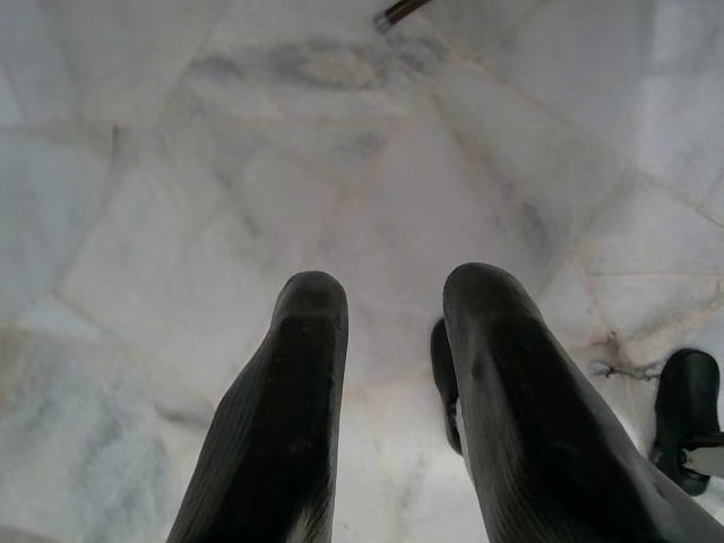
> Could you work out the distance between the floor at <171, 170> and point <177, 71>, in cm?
15.4 centimetres
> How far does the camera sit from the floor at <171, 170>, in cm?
70.1 centimetres
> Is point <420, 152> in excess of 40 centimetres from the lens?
yes
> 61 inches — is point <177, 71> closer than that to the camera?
yes
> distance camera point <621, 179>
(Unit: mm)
635 millimetres
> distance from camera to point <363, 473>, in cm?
66.0 centimetres
